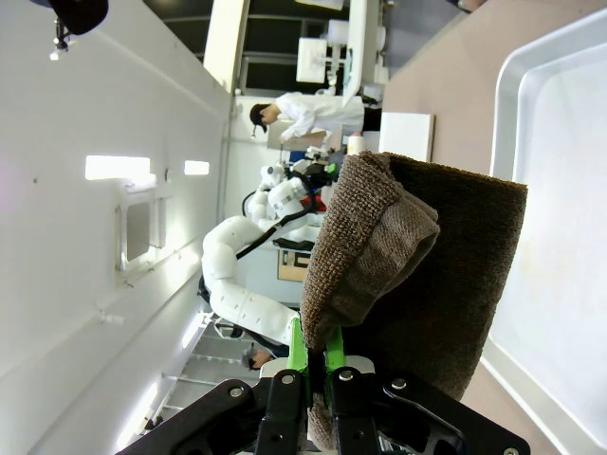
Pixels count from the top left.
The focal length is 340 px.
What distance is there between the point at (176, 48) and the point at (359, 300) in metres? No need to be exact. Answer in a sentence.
The point at (359, 300) lies at a distance from the point at (176, 48) of about 4.2 metres.
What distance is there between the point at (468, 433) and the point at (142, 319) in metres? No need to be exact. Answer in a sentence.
The point at (142, 319) lies at a distance from the point at (468, 433) of about 3.6 metres.
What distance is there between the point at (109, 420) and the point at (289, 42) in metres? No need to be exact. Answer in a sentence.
The point at (289, 42) lies at a distance from the point at (109, 420) of about 6.4 metres.
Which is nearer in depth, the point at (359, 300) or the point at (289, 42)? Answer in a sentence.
Comparing the point at (359, 300) with the point at (289, 42), the nearer to the camera is the point at (359, 300).
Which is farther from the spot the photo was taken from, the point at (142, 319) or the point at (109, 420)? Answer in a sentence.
Of the point at (142, 319) and the point at (109, 420), the one farther from the camera is the point at (142, 319).
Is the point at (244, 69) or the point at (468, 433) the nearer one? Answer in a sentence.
For the point at (244, 69) versus the point at (468, 433), closer to the camera is the point at (468, 433).
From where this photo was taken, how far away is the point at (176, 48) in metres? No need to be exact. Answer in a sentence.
The depth of the point at (176, 48) is 3.4 metres.
